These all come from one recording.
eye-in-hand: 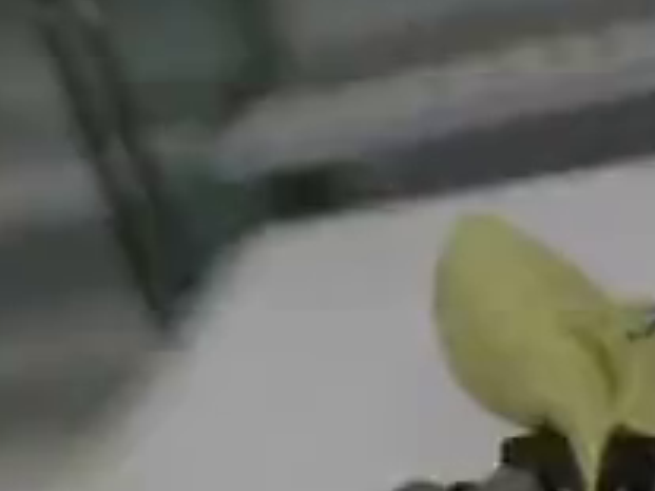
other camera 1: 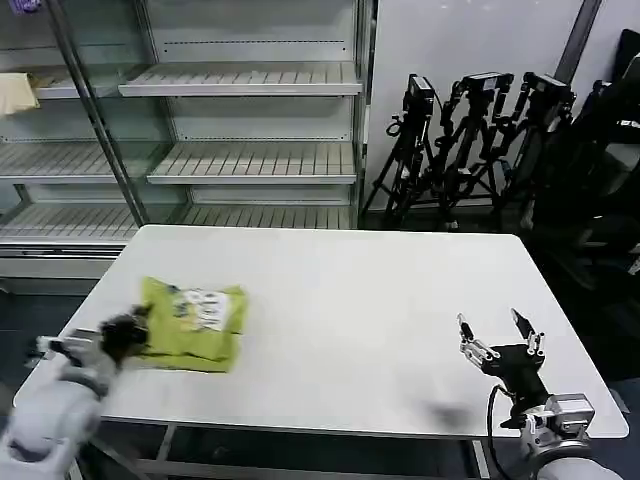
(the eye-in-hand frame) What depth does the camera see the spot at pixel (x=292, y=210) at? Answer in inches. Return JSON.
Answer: {"result_in": 57.2}
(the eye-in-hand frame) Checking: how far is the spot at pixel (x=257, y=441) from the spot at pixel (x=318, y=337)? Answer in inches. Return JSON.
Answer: {"result_in": 3.2}
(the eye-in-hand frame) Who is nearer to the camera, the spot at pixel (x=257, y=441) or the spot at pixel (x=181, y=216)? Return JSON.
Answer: {"result": "spot at pixel (x=257, y=441)"}
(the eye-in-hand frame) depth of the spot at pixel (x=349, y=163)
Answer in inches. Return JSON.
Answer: {"result_in": 56.8}
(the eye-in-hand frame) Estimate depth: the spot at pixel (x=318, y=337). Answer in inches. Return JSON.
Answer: {"result_in": 19.6}
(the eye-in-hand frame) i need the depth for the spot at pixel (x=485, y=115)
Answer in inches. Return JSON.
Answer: {"result_in": 40.2}
